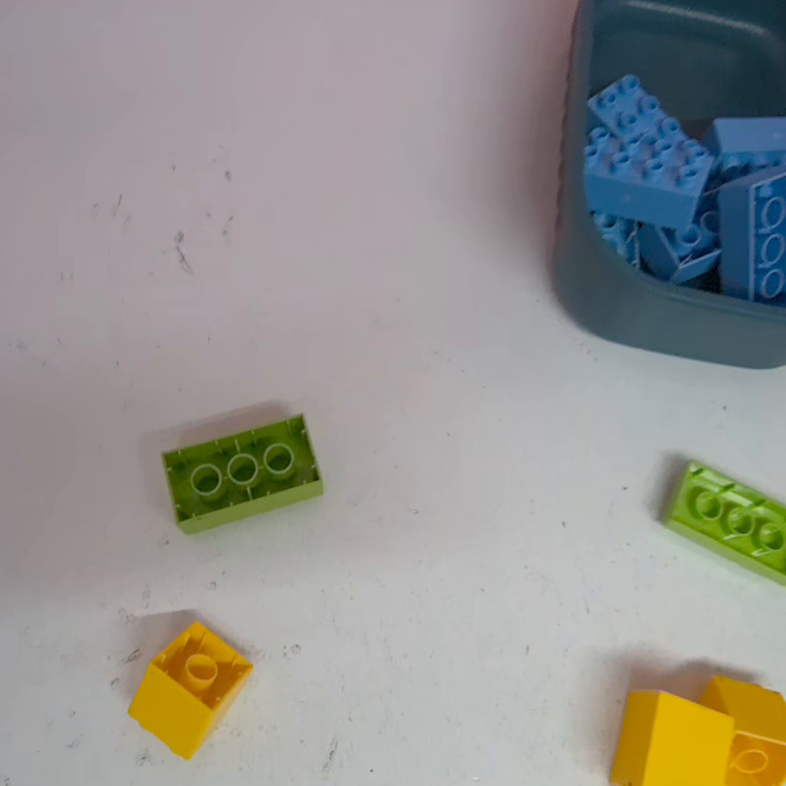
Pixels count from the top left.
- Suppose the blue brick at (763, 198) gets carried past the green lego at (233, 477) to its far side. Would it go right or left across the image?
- Left
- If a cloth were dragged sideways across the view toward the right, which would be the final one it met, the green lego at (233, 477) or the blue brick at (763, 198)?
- The blue brick
